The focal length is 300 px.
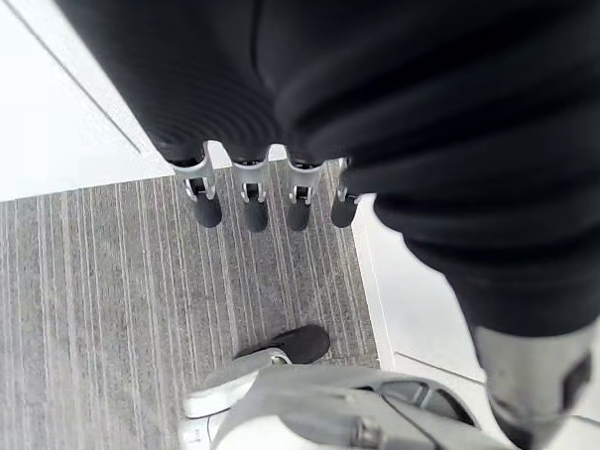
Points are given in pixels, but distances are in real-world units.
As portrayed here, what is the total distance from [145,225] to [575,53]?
2.156 ft

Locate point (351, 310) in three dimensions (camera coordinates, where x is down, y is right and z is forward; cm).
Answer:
(16.6, 10.1, 57.5)

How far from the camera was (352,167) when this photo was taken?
0.08m

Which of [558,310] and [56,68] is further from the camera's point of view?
[56,68]

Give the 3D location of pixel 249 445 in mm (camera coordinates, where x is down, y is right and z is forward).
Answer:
(92, -21, 123)

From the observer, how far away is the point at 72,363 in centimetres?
55.6

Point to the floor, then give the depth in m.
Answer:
[103, 304], 0.575 m

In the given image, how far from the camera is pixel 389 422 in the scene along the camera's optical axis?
12.1cm

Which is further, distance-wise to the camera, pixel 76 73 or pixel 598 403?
pixel 76 73

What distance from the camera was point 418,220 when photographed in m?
0.07

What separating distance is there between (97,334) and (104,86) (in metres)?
0.44

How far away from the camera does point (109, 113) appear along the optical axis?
0.41 meters

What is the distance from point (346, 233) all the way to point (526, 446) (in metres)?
0.49

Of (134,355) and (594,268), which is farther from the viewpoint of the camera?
(134,355)

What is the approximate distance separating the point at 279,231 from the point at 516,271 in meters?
0.54

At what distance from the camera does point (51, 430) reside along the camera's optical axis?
0.54m

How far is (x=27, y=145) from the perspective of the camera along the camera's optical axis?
45.8 cm

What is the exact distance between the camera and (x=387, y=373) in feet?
0.53
